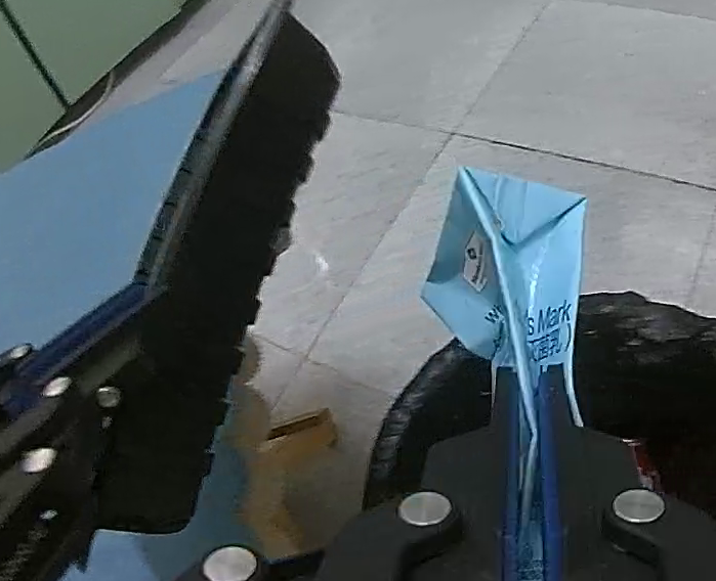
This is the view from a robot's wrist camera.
At what distance from the camera does the point at (232, 348) appear? Measure in meters. Roughly is fine. Leave out the unit.
0.18
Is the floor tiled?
Yes, the floor is covered in pale grey tiles.
distance from camera to the point at (668, 42)? Measure in meters. Roughly is fine. Leave out the unit.
1.08
Is it more than 0.4 metres from the camera to the point at (171, 226)? Answer yes or no.
no
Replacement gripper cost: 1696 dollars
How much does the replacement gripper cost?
The replacement gripper costs 1696 dollars.
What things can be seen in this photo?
Gripper jaws, a light-blue carton, a black-lined bin, a tiled floor
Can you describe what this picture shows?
A black gripper holds a crumpled light-blue carton over a black-lined bin on a grey tiled floor, with a blue surface and part of another black device at the left.
Estimate the distance between the camera and the flattened light-blue milk carton near (508, 270). Measure in meters. Roughly is fine. Leave out the unit.
0.13
